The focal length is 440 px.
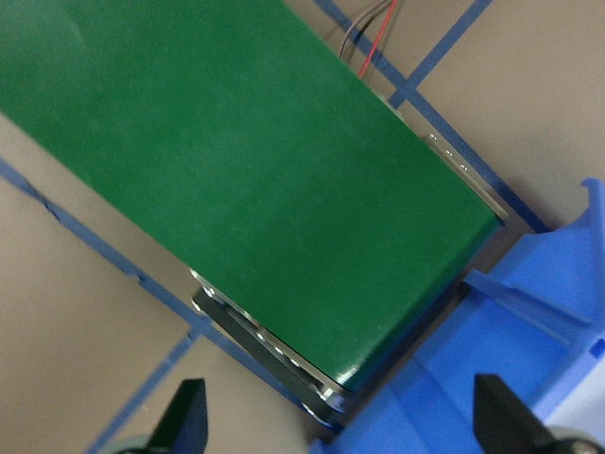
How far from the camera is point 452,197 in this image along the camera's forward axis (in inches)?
10.79

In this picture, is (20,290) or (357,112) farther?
(20,290)

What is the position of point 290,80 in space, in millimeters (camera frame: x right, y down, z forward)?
(-8, -84, 253)

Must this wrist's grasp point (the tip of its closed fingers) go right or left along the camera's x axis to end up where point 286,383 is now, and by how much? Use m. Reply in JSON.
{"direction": "left", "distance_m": 0.023}

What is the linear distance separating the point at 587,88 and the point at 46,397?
1.611ft

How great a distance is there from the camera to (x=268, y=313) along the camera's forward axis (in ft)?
0.887

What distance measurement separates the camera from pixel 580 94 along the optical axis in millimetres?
348

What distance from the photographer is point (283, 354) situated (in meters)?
0.284

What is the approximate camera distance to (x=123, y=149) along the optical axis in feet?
0.805

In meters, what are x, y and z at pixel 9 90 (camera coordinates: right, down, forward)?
(-0.157, -0.073, 0.233)

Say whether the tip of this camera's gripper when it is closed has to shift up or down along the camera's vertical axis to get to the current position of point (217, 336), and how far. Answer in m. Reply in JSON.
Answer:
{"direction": "down", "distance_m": 0.029}

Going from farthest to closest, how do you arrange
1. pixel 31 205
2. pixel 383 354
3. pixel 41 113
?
pixel 31 205
pixel 383 354
pixel 41 113

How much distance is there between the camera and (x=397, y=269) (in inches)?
10.90

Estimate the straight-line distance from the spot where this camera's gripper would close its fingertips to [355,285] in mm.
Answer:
119

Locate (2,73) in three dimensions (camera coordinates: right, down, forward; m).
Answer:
(-0.161, -0.082, 0.232)

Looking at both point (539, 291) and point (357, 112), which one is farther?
point (539, 291)

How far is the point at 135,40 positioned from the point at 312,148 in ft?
0.371

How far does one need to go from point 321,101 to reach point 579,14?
0.236m

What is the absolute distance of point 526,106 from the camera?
0.345m

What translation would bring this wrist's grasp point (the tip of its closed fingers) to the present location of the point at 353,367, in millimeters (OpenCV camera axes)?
(19, 33, 123)

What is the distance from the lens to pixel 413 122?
338mm

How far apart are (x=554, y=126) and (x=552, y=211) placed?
0.069m

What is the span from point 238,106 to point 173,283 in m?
0.155

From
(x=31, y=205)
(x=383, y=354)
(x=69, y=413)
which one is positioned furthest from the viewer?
(x=69, y=413)

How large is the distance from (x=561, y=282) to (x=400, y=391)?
15.0 cm

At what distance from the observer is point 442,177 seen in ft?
0.890

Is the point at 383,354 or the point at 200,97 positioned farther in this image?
the point at 383,354
